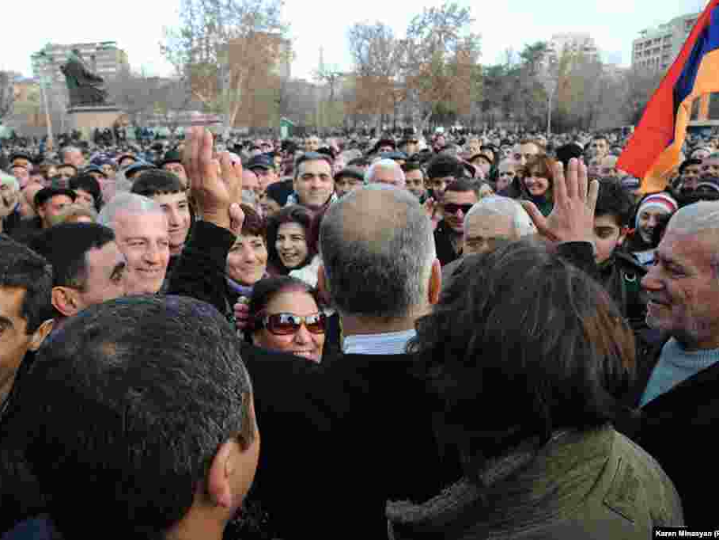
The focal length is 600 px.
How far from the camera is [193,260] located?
204cm

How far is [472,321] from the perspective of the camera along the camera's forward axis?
1.31 metres

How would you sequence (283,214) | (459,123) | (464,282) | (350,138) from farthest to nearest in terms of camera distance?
(459,123) → (350,138) → (283,214) → (464,282)

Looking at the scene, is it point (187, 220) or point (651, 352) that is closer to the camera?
point (651, 352)

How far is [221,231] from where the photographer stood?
2.07 metres

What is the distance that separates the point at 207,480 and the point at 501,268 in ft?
2.46

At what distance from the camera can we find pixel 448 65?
30587 millimetres

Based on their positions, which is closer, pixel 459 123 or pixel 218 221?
pixel 218 221

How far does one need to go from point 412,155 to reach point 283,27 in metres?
23.2

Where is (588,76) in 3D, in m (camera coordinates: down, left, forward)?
(-21.19, -25.02, 66.27)

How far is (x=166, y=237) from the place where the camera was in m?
3.26

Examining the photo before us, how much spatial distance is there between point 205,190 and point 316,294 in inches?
42.2

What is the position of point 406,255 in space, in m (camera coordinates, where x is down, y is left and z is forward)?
(-0.04, -0.12, 1.58)

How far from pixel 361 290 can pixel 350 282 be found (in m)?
0.04

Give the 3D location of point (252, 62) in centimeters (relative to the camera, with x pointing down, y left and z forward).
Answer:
(-1129, 581, 3238)

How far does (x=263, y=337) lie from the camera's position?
281 centimetres

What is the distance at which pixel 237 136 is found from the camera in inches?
1944

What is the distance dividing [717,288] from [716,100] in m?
62.5

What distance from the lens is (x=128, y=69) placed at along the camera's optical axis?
7411 centimetres

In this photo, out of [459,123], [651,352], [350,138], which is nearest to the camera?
[651,352]

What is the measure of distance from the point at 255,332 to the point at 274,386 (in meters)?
1.36

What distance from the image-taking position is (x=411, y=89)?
31.9 metres

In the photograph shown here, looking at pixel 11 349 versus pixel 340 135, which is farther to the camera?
pixel 340 135
